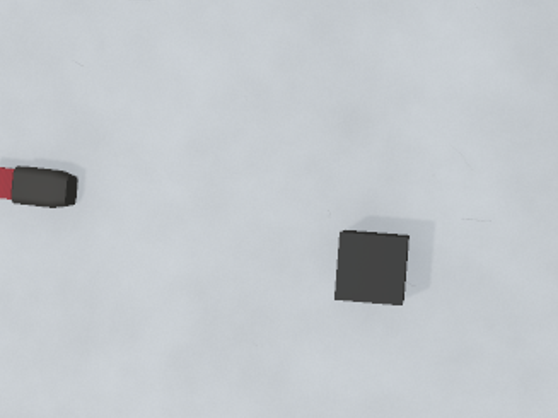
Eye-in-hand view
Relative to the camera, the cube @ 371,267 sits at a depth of 15.2 inches.
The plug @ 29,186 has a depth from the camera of 16.4 inches.
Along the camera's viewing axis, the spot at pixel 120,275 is 16.9 inches out.
